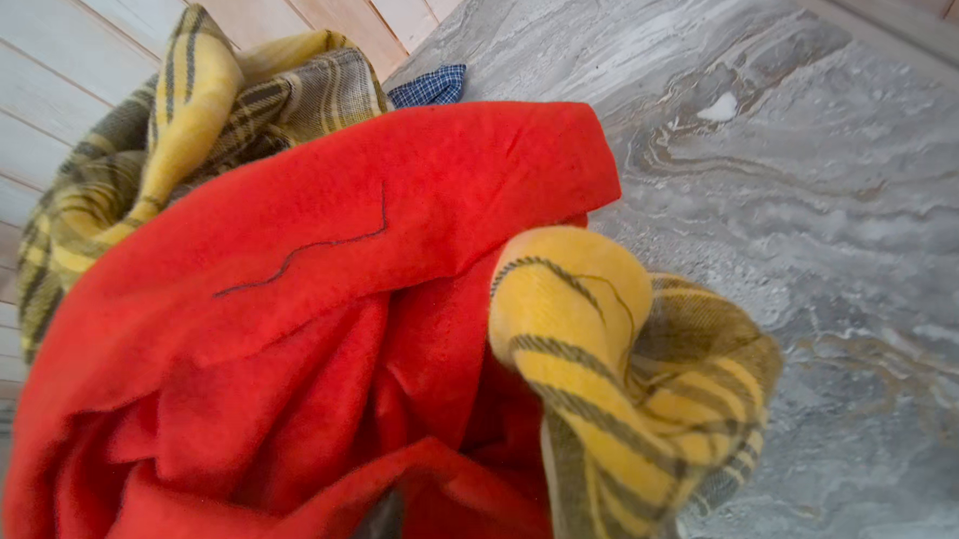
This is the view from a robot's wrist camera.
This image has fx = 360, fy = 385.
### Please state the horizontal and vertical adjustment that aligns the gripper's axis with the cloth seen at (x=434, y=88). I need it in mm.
51 mm left, 100 mm up

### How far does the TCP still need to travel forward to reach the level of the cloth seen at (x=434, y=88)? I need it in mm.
roughly 323 mm

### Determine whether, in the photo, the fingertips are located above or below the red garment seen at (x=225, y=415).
below

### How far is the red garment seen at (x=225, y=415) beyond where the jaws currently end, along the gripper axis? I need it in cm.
roughly 0.9 cm

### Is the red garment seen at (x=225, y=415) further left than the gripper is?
yes

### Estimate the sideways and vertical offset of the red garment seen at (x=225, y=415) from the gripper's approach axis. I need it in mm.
67 mm left, 21 mm up

